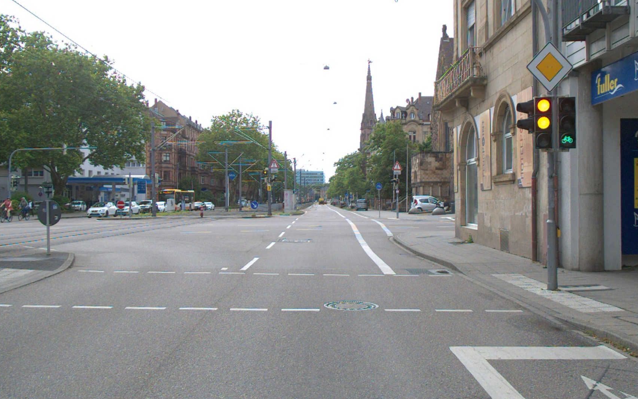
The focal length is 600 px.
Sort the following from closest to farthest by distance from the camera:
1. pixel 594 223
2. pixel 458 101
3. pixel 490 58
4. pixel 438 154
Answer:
pixel 594 223
pixel 490 58
pixel 458 101
pixel 438 154

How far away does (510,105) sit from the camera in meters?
15.5

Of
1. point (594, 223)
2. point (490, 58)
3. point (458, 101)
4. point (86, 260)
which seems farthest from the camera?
point (458, 101)

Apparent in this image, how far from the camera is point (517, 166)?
14.8 m

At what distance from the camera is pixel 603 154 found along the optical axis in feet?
39.3

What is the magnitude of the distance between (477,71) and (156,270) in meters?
10.5

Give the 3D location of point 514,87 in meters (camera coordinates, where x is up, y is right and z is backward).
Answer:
(2.70, 4.94, -15.06)

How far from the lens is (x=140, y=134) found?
76.9m

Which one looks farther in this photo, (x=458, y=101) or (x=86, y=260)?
(x=458, y=101)

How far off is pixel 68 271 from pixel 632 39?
11060 mm

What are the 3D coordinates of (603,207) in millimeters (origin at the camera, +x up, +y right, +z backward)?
(-161, 5710, -11958)

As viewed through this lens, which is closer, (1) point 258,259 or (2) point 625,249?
(2) point 625,249

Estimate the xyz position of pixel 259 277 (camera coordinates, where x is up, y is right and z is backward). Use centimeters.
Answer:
(-141, -113, -1147)

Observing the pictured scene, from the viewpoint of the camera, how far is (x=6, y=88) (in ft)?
224

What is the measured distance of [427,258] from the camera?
54.1 feet

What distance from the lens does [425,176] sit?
2828 inches

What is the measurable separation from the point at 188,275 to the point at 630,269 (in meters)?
8.78

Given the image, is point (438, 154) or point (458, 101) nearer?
point (458, 101)

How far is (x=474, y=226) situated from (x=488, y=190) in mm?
2492

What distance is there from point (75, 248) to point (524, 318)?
46.5 ft

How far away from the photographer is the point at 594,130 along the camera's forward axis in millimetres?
11964

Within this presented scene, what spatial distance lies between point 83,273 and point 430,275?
6797mm

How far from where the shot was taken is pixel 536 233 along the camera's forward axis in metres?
13.4
